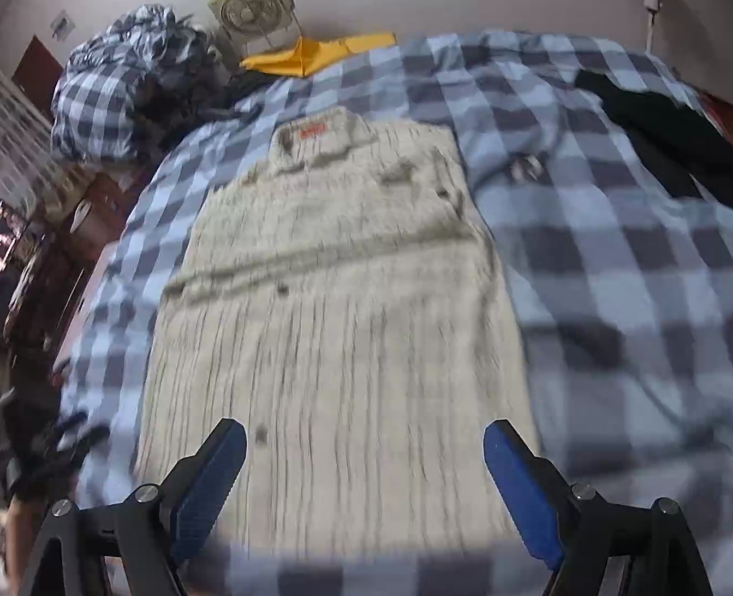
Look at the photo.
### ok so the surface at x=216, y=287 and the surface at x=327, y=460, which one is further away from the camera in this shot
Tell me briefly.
Looks like the surface at x=216, y=287.

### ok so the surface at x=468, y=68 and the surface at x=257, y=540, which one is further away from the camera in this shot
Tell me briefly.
Looks like the surface at x=468, y=68.

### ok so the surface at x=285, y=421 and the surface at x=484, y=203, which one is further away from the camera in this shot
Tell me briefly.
Looks like the surface at x=484, y=203.

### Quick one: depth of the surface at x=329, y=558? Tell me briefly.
Close to 0.299m.

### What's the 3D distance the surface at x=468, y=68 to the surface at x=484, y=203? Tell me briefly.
approx 0.489m

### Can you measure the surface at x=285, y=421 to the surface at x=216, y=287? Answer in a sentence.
That's roughly 0.277m.

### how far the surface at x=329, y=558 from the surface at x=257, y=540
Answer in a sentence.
The distance is about 0.104m.

